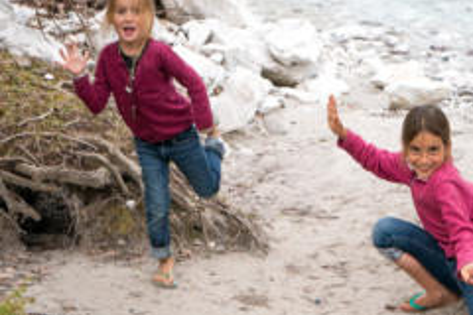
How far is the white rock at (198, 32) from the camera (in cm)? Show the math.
Opposite edges: (184, 34), (213, 34)
Actual size: about 26.9 cm
Apparent size = 213 - 184 = 29 px
Focal length: about 900 px
Depth = focal length * actual size / apparent size = 900 * 26.9 / 29 = 834.8 cm
